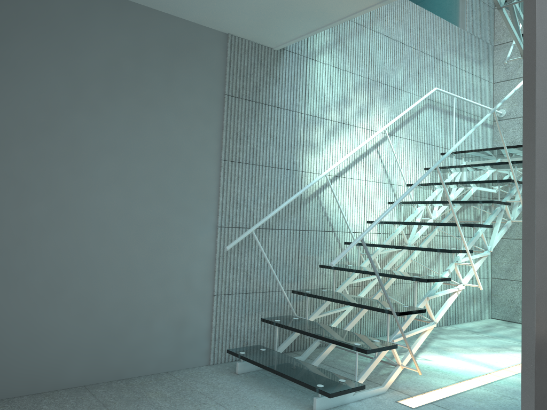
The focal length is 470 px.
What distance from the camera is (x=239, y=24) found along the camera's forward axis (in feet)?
9.16

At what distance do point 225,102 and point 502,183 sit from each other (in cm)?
199

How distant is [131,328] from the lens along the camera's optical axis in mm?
2494

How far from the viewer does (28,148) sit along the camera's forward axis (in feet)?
7.28

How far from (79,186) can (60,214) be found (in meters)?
0.16

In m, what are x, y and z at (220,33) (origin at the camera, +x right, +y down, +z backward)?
(-0.32, -0.95, -2.90)

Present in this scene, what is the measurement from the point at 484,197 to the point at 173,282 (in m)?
3.45

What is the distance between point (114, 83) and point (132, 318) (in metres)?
1.24

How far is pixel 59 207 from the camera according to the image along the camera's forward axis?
2.29 meters

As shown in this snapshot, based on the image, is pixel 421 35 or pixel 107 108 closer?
pixel 107 108

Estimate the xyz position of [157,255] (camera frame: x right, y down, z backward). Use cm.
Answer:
(-64, 37, -260)

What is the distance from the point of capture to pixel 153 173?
2.60 m

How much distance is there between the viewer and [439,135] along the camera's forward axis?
4322 millimetres

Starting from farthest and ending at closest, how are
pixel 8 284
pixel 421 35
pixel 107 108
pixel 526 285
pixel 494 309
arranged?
1. pixel 494 309
2. pixel 421 35
3. pixel 107 108
4. pixel 8 284
5. pixel 526 285

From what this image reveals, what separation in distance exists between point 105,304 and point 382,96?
2616mm

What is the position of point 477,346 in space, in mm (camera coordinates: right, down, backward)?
(1524, 1183, -3540)

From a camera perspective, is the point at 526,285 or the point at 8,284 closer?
the point at 526,285

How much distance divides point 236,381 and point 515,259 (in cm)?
335

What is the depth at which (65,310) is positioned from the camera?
2.29m

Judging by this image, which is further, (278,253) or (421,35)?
(421,35)

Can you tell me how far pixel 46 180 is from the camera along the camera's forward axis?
2.26m

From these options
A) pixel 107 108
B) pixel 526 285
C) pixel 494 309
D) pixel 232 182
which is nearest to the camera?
pixel 526 285

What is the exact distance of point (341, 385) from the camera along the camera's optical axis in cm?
219
